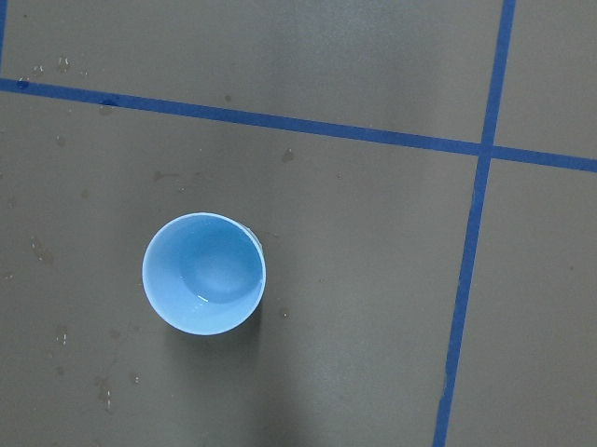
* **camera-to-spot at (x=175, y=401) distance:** 0.354 meters
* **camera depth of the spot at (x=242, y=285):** 0.337 meters
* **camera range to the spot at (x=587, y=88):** 0.334 meters
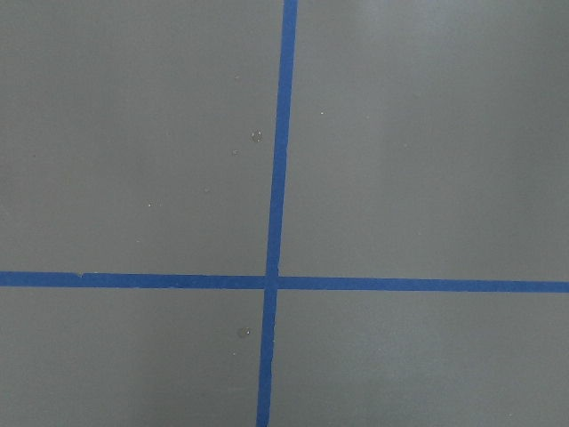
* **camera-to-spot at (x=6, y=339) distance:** 0.277 meters
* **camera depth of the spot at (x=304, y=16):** 0.302 meters
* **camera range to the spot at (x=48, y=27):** 0.267 meters
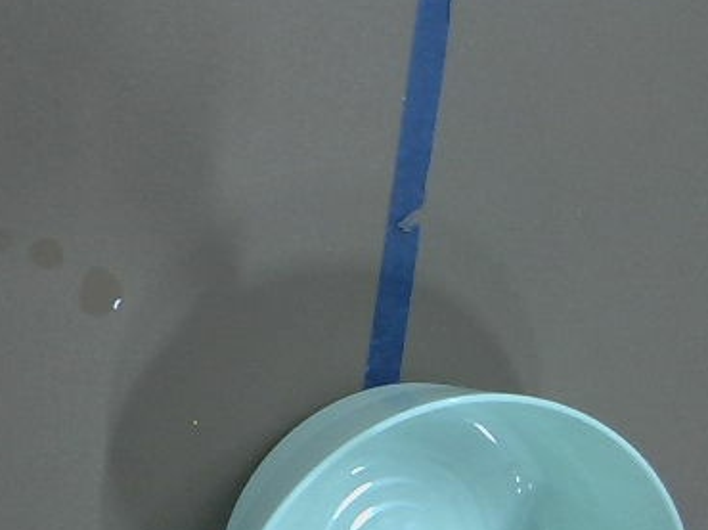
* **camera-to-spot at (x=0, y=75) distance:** 0.196 meters
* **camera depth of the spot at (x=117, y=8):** 0.202 meters
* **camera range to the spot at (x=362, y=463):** 0.239 meters
